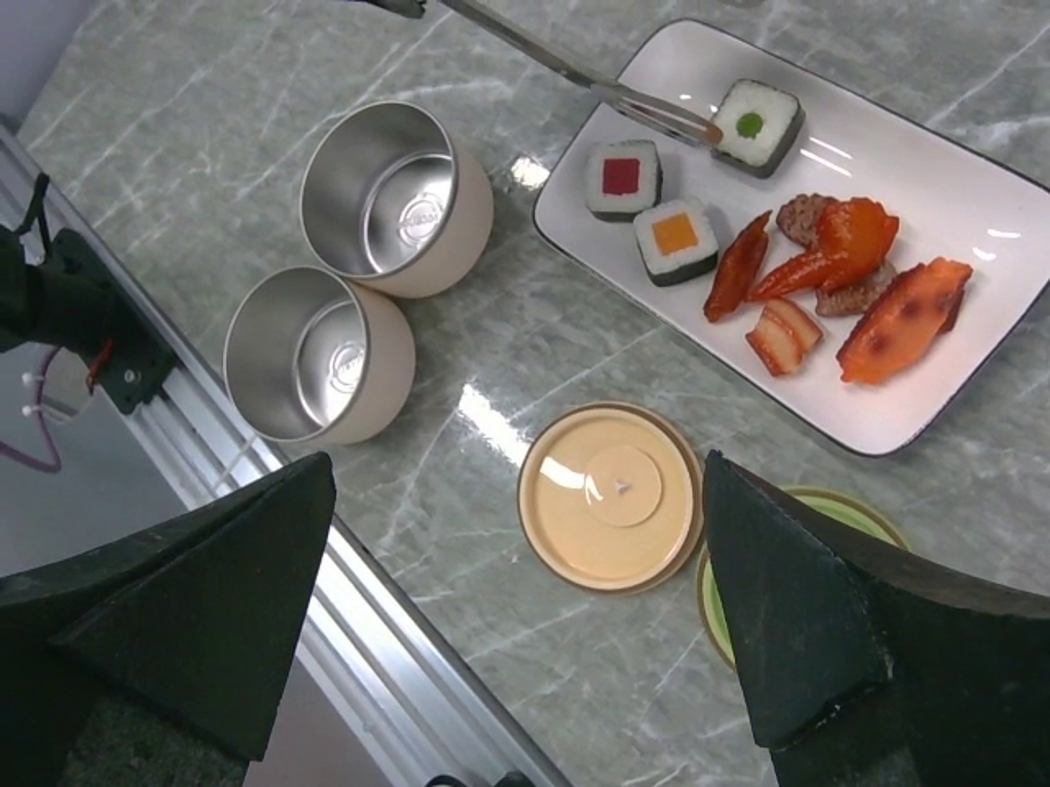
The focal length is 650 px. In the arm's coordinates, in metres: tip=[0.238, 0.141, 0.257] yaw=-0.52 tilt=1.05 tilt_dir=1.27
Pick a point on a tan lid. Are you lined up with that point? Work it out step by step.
Tan lid: at (611, 476)
Going straight down, the gripper lands at: (685, 473)
Gap right in the picture ≈ -0.044 m
Gap up in the picture ≈ -0.002 m
Picture right, in the arm's axes = (cos(yaw), sin(yaw)) = (cos(-0.52), sin(-0.52)) = (0.868, -0.497)
Picture up, in the arm's axes = (-sin(yaw), cos(yaw)) = (0.497, 0.868)
Move = gap right × picture right + gap up × picture up = -0.044 × (0.868, -0.497) + (-0.002) × (0.497, 0.868) = (-0.039, 0.020) m
Goal = tip + move = (0.238, 0.141) + (-0.039, 0.020) = (0.199, 0.161) m
Distance to move = √((-0.039)² + 0.020²) = 0.044 m
Lined up (within 0.02 m)? 0.044 ≥ 0.02, so no
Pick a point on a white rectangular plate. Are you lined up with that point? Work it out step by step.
White rectangular plate: at (963, 209)
Going straight down, the gripper lands at: (685, 473)
Gap right in the picture ≈ 0.145 m
Gap up in the picture ≈ 0.131 m
Picture right, in the arm's axes = (cos(yaw), sin(yaw)) = (cos(-0.52), sin(-0.52)) = (0.868, -0.497)
Picture up, in the arm's axes = (-sin(yaw), cos(yaw)) = (0.497, 0.868)
Move = gap right × picture right + gap up × picture up = 0.145 × (0.868, -0.497) + 0.131 × (0.497, 0.868) = (0.191, 0.042) m
Goal = tip + move = (0.238, 0.141) + (0.191, 0.042) = (0.429, 0.183) m
Distance to move = √(0.191² + 0.042²) = 0.196 m
Lined up (within 0.02 m)? 0.196 ≥ 0.02, so no
